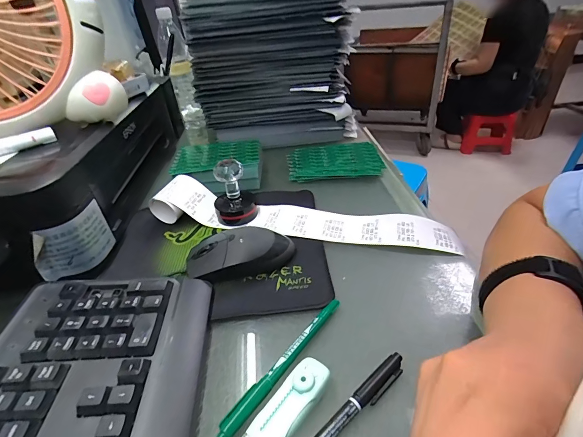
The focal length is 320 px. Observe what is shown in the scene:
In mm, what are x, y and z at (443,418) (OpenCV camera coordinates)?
(62, 81, 131)

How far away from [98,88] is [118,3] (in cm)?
177.4

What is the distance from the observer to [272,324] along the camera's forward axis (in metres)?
0.29

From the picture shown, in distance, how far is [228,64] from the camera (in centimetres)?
53.1

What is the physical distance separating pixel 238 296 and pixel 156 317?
0.08 meters

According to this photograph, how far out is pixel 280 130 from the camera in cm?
59.7

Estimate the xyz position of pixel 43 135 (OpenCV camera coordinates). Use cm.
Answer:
(-27.1, -9.0, 35.4)

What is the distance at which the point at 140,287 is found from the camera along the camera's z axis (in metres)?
0.30

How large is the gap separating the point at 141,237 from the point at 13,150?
0.516 feet

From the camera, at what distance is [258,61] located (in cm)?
52.9

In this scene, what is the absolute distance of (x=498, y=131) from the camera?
2062 mm

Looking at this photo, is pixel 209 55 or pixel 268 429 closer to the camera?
pixel 268 429

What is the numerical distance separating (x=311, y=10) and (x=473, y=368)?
0.51 meters

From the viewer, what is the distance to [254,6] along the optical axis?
48.3 cm

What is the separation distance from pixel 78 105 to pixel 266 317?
0.33m

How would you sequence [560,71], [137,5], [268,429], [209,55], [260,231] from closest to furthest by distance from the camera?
[268,429], [260,231], [209,55], [137,5], [560,71]

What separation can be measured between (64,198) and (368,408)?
331 mm

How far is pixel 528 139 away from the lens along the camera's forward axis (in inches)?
85.08

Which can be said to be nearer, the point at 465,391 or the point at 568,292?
the point at 465,391

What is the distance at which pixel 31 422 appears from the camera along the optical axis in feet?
0.68

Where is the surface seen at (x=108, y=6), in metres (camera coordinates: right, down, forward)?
(-0.965, -1.119, 1.711)

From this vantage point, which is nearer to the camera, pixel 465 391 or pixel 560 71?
pixel 465 391

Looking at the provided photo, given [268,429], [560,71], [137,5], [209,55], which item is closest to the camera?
[268,429]
